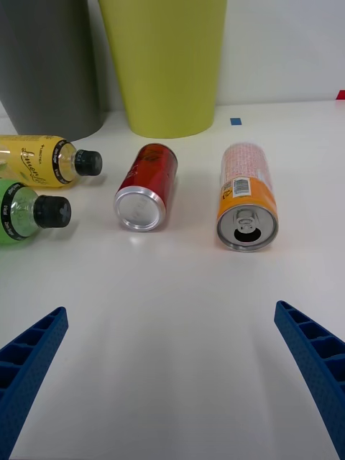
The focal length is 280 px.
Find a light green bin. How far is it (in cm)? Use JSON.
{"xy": [167, 61], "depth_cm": 39.6}
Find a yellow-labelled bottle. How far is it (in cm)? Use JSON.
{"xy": [39, 159], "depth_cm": 32.8}
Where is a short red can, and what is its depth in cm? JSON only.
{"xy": [149, 185], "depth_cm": 26.3}
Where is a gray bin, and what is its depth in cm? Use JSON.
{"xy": [47, 65], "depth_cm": 41.3}
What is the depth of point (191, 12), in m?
0.361
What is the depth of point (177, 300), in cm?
22.2
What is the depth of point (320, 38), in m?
0.522
